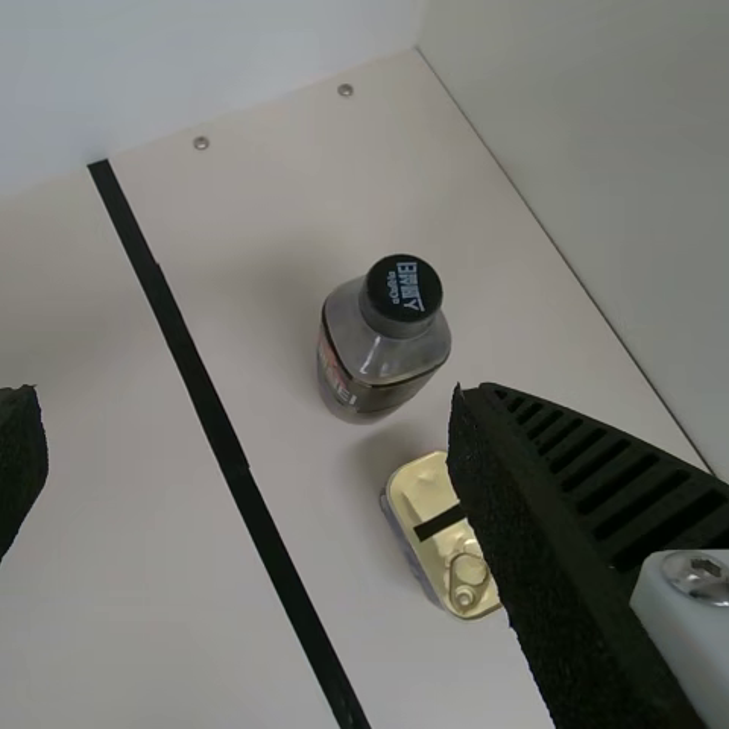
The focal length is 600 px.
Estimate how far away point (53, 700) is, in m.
0.375
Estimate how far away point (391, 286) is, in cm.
29.3
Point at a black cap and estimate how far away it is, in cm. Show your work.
Position in the image: (401, 296)
Endpoints: (377, 329), (424, 261)
Size in pixels = √((424 - 377)² + (329 - 261)²) = 83 px
Actual size ≈ 4.1 cm
Depth = focal length × actual size / size in pixels = 600 × 4.1 / 83 = 29.6 cm
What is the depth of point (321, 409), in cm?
44.1
